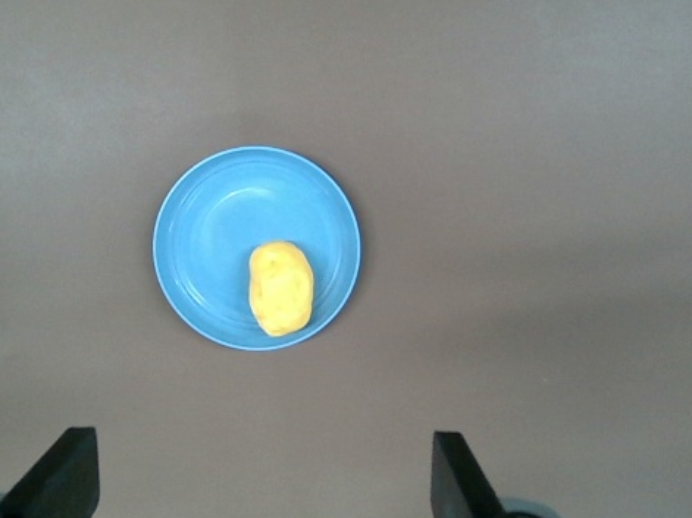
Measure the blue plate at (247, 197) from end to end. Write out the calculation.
Real span ≈ 20.1 cm
Endpoints: (153, 248), (360, 248)
Span in pixels = 360 - 153 = 207 px
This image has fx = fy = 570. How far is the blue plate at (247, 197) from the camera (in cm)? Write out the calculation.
Distance = focal length * real span / span in pixels = 570 * 20.1 / 207 = 55.3 cm
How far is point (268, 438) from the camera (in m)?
0.595
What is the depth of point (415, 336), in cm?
57.9
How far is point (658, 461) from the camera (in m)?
0.590
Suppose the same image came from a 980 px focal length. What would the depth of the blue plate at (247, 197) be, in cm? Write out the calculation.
Distance = focal length * real span / span in pixels = 980 * 20.1 / 207 = 95.2 cm
